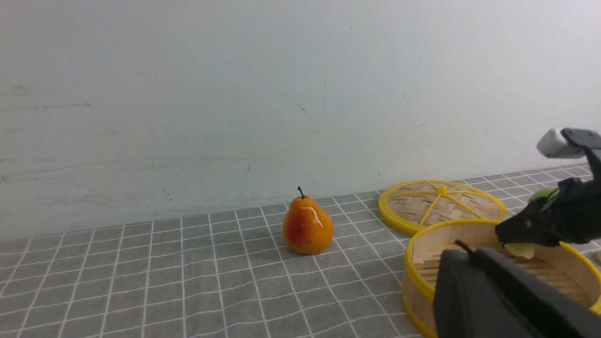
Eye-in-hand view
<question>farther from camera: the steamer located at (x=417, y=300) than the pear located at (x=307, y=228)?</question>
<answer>No.</answer>
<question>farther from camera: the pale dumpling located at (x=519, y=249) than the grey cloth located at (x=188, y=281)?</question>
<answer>No.</answer>
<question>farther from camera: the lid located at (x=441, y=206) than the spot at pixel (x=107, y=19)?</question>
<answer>Yes.</answer>
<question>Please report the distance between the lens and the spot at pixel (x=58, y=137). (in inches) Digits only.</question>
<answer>26</answer>
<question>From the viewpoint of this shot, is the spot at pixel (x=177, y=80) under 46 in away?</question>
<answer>Yes.</answer>
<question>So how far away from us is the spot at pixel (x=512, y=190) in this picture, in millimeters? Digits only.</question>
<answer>855</answer>
